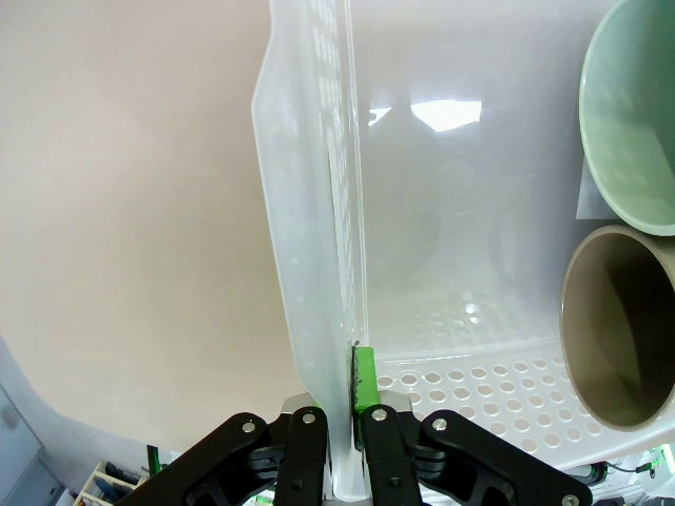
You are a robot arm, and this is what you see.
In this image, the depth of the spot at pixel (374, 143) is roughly 176 mm.
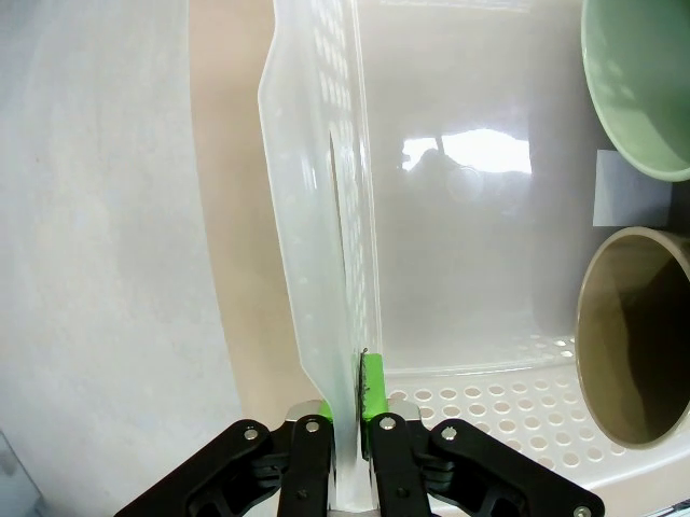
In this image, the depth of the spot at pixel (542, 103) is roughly 151 mm.
